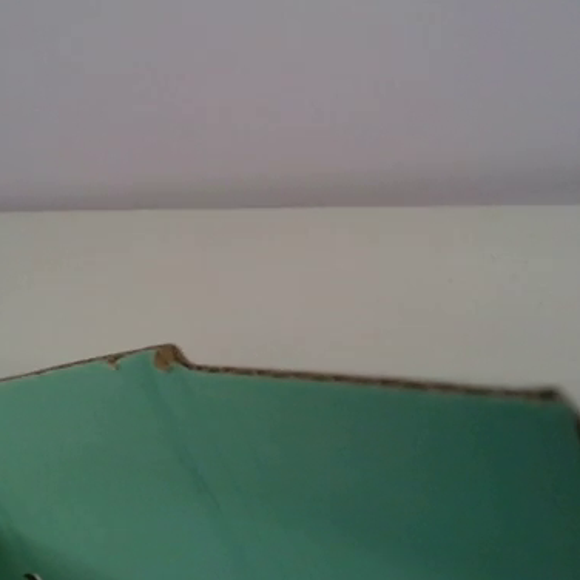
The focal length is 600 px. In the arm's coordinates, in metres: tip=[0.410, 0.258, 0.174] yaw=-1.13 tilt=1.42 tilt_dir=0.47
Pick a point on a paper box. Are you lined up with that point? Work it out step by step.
Paper box: pixel (272, 497)
Going straight down, the gripper lands: below the picture
Error right in the picture ≈ 0.005 m
Error up in the picture ≈ -0.012 m (measured in the arm's xy plane; from this camera angle, the point appears above the landing spot)
Picture right, in the arm's axes = (cos(yaw), sin(yaw)) = (cos(-1.13), sin(-1.13)) = (0.427, -0.904)
Picture up, in the arm's axes = (-sin(yaw), cos(yaw)) = (0.904, 0.427)
Move = error right × picture right + error up × picture up = 0.005 × (0.427, -0.904) + (-0.012) × (0.904, 0.427) = (-0.009, -0.010) m
Goal = tip + move = (0.410, 0.258) + (-0.009, -0.010) = (0.401, 0.248) m
Distance to move = √((-0.009)² + (-0.010)²) = 0.013 m
Lined up (within 0.02 m)? 0.013 < 0.02, so yes
